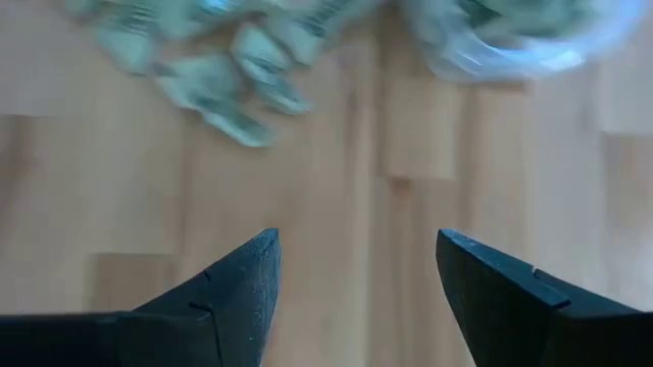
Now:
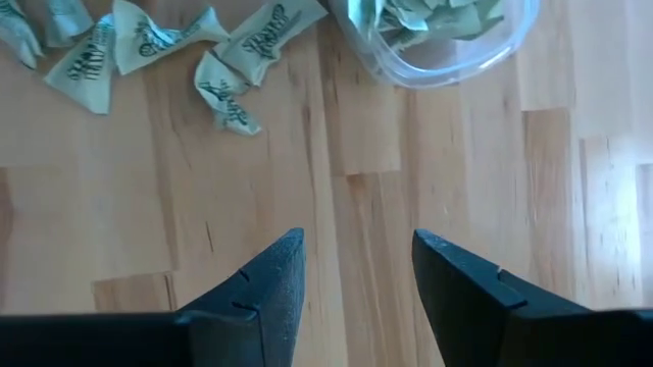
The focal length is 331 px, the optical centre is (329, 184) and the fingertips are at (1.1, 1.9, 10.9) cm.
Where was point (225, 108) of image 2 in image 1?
[266, 79]
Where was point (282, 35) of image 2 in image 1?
[338, 14]
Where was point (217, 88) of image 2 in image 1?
[262, 59]
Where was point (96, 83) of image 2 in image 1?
[139, 39]
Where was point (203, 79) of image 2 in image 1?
[249, 49]
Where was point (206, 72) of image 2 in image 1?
[253, 44]
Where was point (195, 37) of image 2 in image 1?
[248, 5]
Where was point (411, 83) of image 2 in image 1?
[483, 71]
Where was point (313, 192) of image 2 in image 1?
[350, 190]
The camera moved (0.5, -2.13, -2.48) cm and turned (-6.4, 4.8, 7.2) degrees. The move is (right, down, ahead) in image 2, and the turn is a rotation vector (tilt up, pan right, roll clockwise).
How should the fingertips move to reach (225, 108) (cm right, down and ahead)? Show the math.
In image 1: (266, 79)
Lens distortion: small
Corrected for the turn = (266, 79) rotated by (6.4, -4.8, -7.2) degrees = (217, 45)
Disparity in y = 45 - 108 = -63 px
Pixels from centre = 45 - 184 = -139 px
Depth = (focal length × move down - pixels from centre × move ahead) / disparity = (331 × (-2.13) - (-139) × (-2.48)) / (-63) = (-705.03 - 344.72) / (-63) = -1049.75 / (-63) = 16.7 cm
Right of the camera = (x - centre x) × depth / focal length = (225 - 329) × 16.7 / 331 = -5.2 cm
Down from the camera = (y - centre y) × depth / focal length = (108 - 184) × 16.7 / 331 = -3.8 cm
From the fingertips = (right, down, depth) - fingertips = (-5.2, -3.8, 16.7) - (1.1, 1.9, 10.9) = (-6.3, -5.7, 5.8) cm
Between the fingers? no
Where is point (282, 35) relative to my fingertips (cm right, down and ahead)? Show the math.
In image 1: (338, 14)
Lens distortion: small
Corrected for the turn = (338, 14) rotated by (6.4, -4.8, -7.2) degrees = (285, -35)
Disparity in y = -35 - 35 = -70 px
Pixels from centre = -35 - 184 = -219 px
Depth = (focal length × move down - pixels from centre × move ahead) / disparity = (331 × (-2.13) - (-219) × (-2.48)) / (-70) = (-705.03 - 543.12) / (-70) = -1248.15 / (-70) = 17.8 cm
Right of the camera ≈ -2.6 cm
Down from the camera ≈ -8.2 cm
From the fingertips = (right, down, depth) - fingertips = (-2.6, -8.2, 17.8) - (1.1, 1.9, 10.9) = (-3.7, -10.1, 6.9) cm
Between the fingers? no
